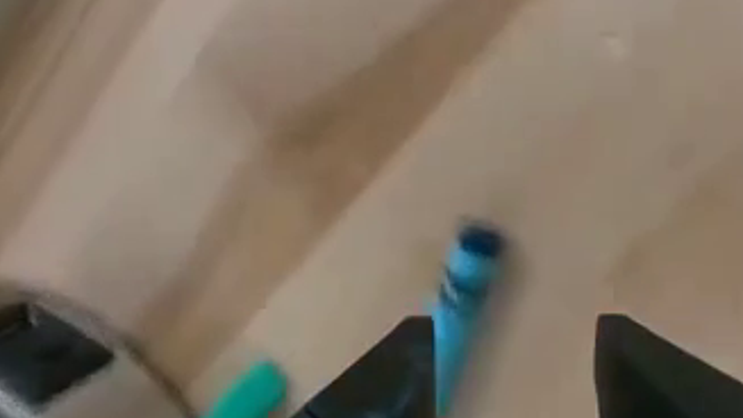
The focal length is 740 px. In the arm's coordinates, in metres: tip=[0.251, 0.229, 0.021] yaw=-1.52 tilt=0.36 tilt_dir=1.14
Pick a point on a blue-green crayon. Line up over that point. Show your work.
Blue-green crayon: at (466, 285)
Spot straight below the gripper: (557, 303)
Offset right in the image ≈ -0.016 m
Offset up in the image ≈ 0.004 m
Image right, in the arm's axes = (cos(yaw), sin(yaw)) = (cos(-1.52), sin(-1.52)) = (0.051, -0.999)
Image up, in the arm's axes = (-sin(yaw), cos(yaw)) = (0.999, 0.051)
Move = offset right × image right + offset up × image up = -0.016 × (0.051, -0.999) + 0.004 × (0.999, 0.051) = (0.003, 0.016) m
Goal = tip + move = (0.251, 0.229) + (0.003, 0.016) = (0.254, 0.245) m
Distance to move = √(0.003² + 0.016²) = 0.016 m
Lined up before the move (within 0.02 m)? 0.016 < 0.02, so yes
